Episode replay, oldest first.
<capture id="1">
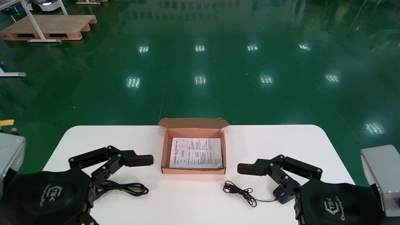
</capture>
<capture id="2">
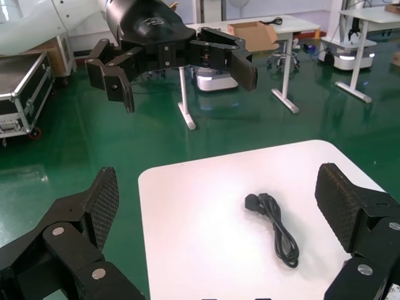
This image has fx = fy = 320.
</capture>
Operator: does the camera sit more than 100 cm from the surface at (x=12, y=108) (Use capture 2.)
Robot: yep
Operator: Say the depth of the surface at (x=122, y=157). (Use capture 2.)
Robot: ~213 cm
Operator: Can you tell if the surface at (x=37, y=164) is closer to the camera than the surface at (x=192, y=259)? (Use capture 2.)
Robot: nope
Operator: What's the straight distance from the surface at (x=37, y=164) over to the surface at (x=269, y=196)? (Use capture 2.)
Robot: ~184 cm
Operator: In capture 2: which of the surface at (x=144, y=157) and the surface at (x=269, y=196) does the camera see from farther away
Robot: the surface at (x=144, y=157)
